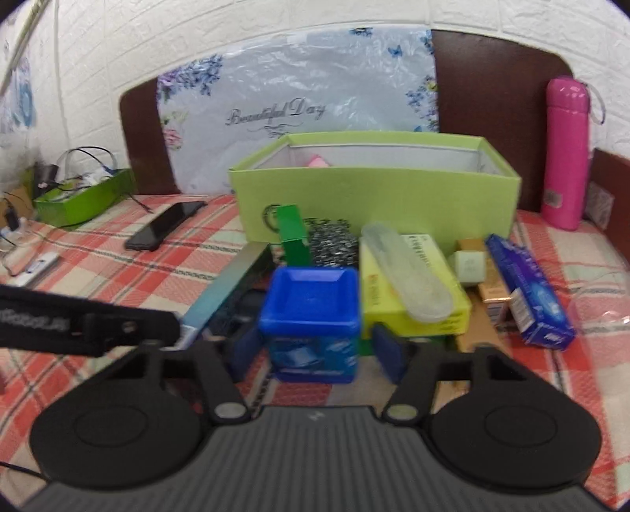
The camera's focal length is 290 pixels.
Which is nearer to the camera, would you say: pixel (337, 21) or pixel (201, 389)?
Pixel (201, 389).
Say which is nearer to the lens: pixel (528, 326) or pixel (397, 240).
Pixel (528, 326).
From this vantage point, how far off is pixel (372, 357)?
~0.189 meters.
